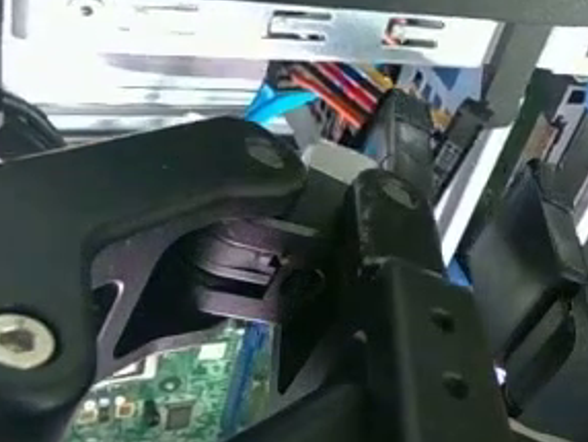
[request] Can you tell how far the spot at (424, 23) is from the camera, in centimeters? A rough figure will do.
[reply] 14 cm
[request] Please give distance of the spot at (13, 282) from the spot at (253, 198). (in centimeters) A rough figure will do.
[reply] 4 cm
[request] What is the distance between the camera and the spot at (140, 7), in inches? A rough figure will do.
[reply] 5 in
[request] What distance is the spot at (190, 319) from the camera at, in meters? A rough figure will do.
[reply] 0.11 m
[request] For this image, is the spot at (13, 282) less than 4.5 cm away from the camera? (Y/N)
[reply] N
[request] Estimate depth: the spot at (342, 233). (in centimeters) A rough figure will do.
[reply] 11 cm
